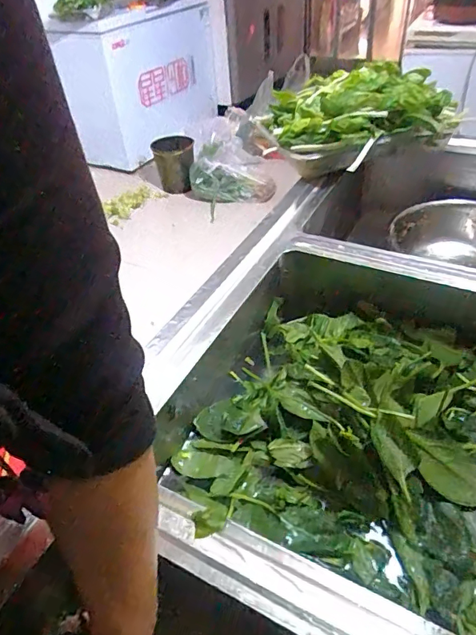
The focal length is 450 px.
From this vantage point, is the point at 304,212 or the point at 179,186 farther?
the point at 179,186

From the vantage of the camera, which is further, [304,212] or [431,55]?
[431,55]

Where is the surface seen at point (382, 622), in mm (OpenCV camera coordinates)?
(102, 216, 325)

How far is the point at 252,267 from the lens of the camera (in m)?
0.65

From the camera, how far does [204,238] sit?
2.30m

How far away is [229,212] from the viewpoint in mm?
2256

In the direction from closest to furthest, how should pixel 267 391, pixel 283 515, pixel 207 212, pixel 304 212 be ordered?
pixel 283 515, pixel 267 391, pixel 304 212, pixel 207 212

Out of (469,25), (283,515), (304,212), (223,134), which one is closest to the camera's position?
(283,515)

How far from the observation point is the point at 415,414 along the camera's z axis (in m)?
0.51

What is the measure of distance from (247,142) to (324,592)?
268.5cm

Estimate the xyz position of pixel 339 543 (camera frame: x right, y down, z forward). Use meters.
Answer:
(0.102, 0.226, 0.456)

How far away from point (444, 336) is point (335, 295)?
0.17 meters

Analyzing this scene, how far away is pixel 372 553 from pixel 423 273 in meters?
0.35

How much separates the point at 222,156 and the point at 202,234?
1.287 feet

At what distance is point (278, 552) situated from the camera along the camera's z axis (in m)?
0.36

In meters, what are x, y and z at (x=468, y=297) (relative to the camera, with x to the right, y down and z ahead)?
(0.302, -0.026, 0.591)

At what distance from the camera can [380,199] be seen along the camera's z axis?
944 millimetres

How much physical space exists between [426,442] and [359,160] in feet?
1.63

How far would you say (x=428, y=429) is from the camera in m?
0.51

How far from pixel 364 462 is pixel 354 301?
28.2 cm

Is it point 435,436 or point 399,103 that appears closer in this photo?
point 435,436

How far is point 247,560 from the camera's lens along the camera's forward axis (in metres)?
0.36

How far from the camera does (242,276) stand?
0.64 m
